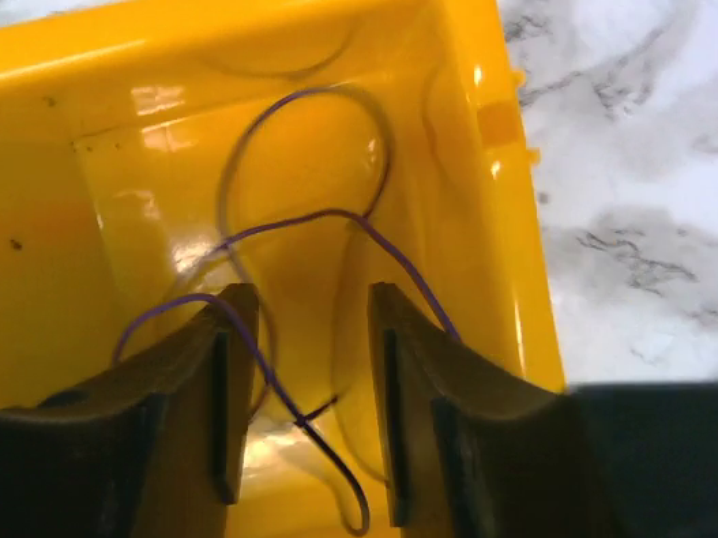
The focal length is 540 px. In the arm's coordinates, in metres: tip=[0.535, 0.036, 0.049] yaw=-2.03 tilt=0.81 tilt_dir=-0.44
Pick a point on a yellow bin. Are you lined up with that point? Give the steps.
Yellow bin: pixel (64, 142)
Spot straight below the gripper: (315, 284)
Offset right in the image ≈ -0.067 m
Offset up in the image ≈ 0.043 m
Image right, in the arm's axes = (cos(yaw), sin(yaw)) = (cos(-2.03), sin(-2.03)) = (-0.443, -0.896)
Image up, in the arm's axes = (-sin(yaw), cos(yaw)) = (0.896, -0.443)
Move = offset right * image right + offset up * image up = -0.067 * (-0.443, -0.896) + 0.043 * (0.896, -0.443) = (0.068, 0.041) m
Goal = tip + move = (0.535, 0.036) + (0.068, 0.041) = (0.603, 0.077) m
Distance to move = sqrt(0.068^2 + 0.041^2) = 0.079 m
Lined up (within 0.02 m)? 0.079 >= 0.02, so no
